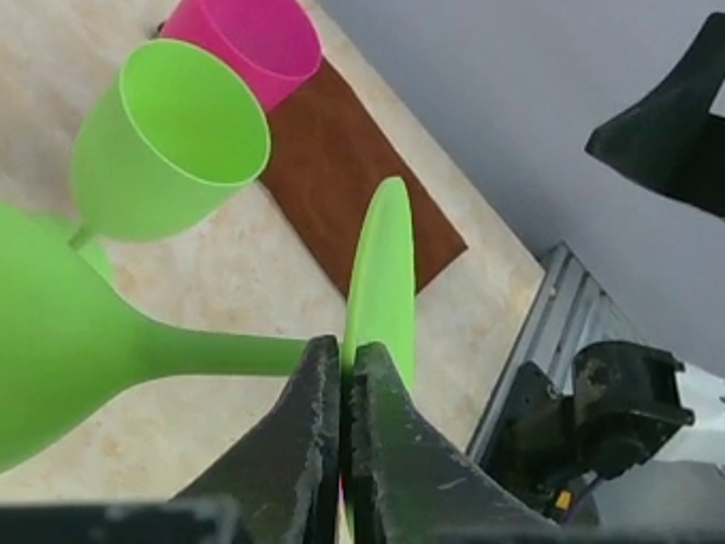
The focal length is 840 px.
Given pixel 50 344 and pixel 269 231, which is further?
pixel 269 231

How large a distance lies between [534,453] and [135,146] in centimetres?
42.8

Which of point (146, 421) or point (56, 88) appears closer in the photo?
point (146, 421)

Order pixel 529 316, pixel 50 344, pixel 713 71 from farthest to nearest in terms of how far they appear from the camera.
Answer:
pixel 529 316 > pixel 713 71 > pixel 50 344

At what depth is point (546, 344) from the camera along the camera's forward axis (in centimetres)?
81.9

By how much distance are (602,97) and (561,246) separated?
17.8 cm

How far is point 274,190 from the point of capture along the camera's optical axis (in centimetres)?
65.6

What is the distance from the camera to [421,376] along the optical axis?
675 millimetres

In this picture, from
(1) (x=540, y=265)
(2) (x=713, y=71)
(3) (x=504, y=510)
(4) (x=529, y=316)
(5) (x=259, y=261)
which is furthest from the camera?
(1) (x=540, y=265)

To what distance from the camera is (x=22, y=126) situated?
1.725 feet

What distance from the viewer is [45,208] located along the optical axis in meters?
0.510

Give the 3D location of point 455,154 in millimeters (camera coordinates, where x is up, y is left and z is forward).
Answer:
(131, -103, 927)

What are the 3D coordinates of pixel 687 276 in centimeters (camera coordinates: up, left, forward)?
(-0.4, -35.0, 90.1)

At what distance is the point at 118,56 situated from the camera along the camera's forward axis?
61.4cm

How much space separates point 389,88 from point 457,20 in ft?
0.323

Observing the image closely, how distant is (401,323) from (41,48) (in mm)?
478

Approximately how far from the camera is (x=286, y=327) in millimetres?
601

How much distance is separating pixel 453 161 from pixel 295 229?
27.6cm

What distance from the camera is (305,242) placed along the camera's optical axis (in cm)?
65.5

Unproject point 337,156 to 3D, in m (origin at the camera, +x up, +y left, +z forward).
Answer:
(0.099, 0.021, 0.714)

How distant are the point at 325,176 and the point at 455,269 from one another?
16.6 centimetres

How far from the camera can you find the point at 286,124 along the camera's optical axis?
68.9 cm

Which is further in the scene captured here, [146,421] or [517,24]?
[517,24]
